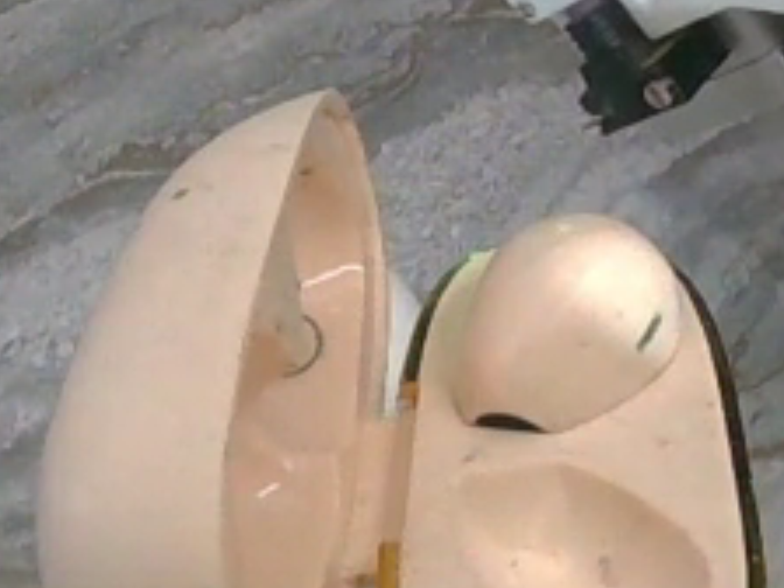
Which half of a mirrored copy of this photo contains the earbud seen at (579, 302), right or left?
left
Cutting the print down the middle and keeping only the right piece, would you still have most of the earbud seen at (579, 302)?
yes
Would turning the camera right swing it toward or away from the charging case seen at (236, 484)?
away from
